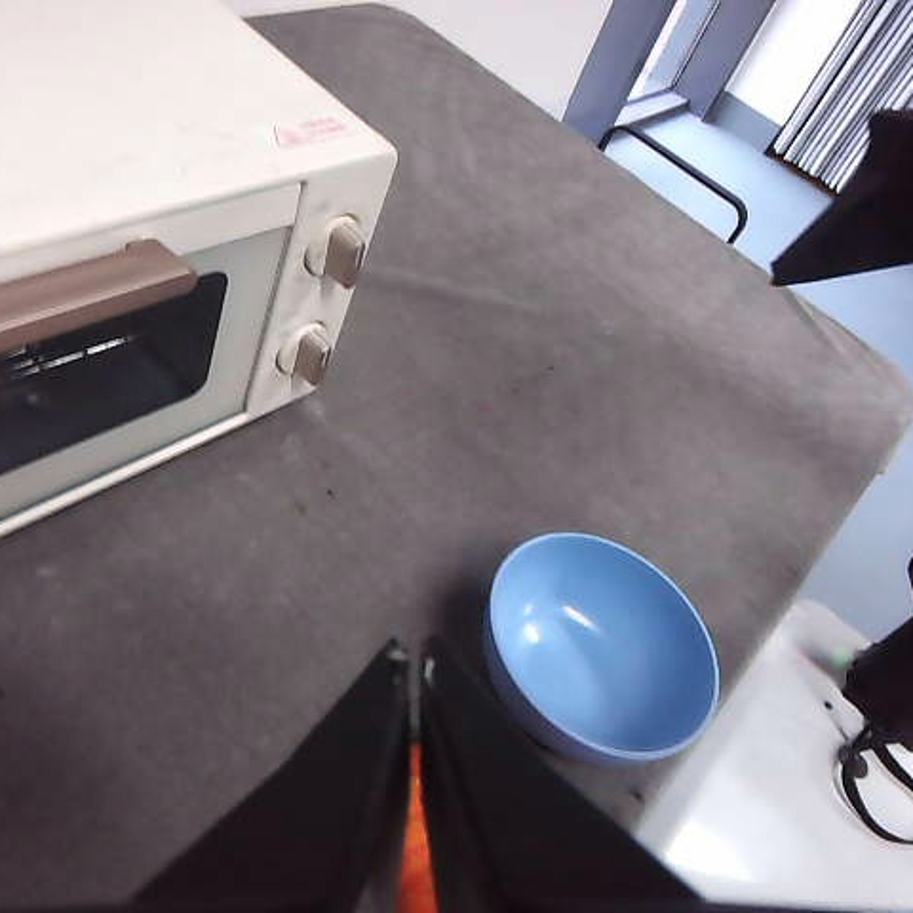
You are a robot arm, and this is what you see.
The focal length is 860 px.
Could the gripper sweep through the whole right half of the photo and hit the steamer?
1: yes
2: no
2: no
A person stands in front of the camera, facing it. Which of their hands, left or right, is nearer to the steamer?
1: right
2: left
1: right
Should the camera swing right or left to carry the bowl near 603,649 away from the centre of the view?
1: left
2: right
1: left
